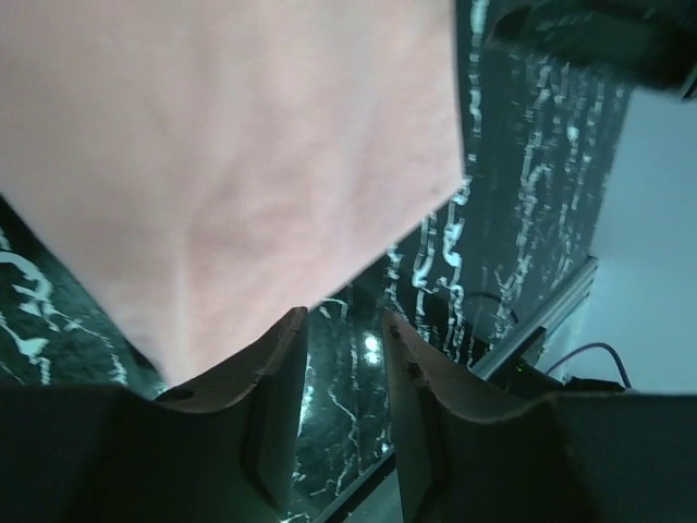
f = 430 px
What distance is the surface at (624, 437) from the camera at? Answer: around 3.2 centimetres
What distance is the surface at (219, 28) from the camera at? Answer: around 15.3 centimetres
What distance is the surface at (247, 222) from the camera at? Answer: around 19.7 centimetres
What distance is the surface at (230, 235) from the camera at? Answer: around 19.2 centimetres
What distance is the surface at (149, 192) from the camera at? Answer: around 16.0 centimetres
What distance is the surface at (501, 379) from the camera at? Answer: around 55.6 centimetres
